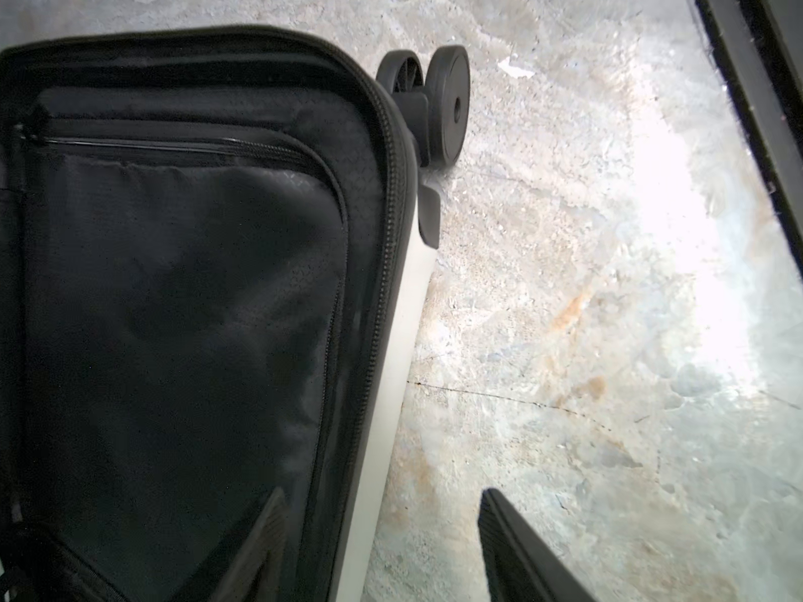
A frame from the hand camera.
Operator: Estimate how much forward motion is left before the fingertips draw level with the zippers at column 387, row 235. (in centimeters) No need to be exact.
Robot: The forward distance from the fingertips along the gripper's axis to the zippers at column 387, row 235 is 4 cm.
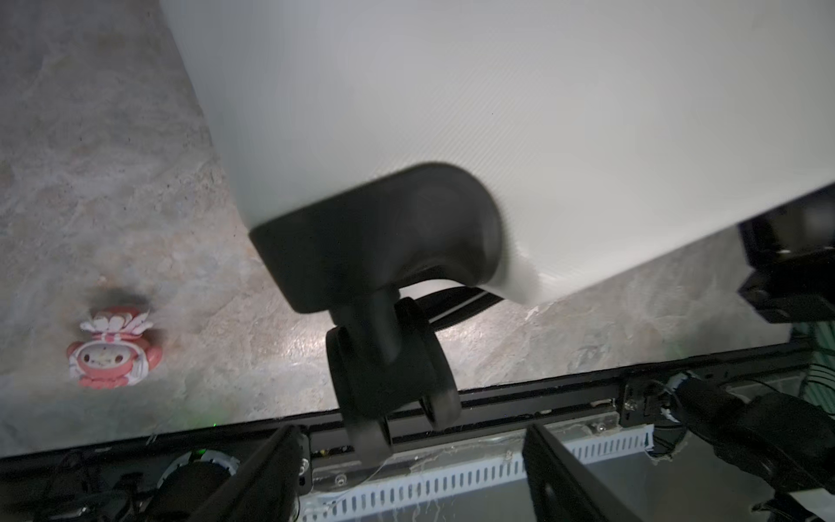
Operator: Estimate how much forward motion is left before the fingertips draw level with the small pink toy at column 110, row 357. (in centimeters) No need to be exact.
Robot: The forward distance from the fingertips along the gripper's axis to the small pink toy at column 110, row 357 is 11 cm.
